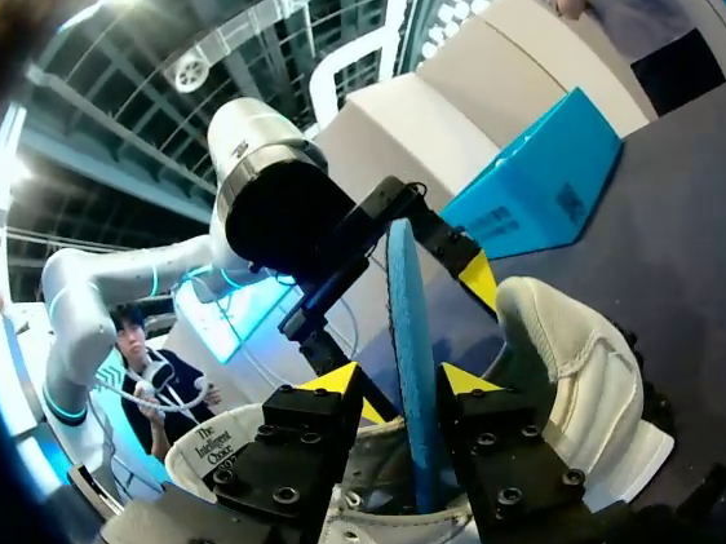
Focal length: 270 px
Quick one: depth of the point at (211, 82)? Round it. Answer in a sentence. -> Relative to the camera, the point at (211, 82) sits at a depth of 11 ft.
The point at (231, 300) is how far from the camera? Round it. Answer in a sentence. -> Relative to the camera, the point at (231, 300) sits at a depth of 6 ft.
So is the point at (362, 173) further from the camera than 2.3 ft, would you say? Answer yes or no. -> yes
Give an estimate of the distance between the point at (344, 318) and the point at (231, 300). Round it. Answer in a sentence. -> Taking depth into account, the point at (344, 318) and the point at (231, 300) are 3 ft apart.
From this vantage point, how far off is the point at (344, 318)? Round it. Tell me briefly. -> The scene depth at the point at (344, 318) is 6 ft.
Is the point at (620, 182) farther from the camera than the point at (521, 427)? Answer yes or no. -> yes
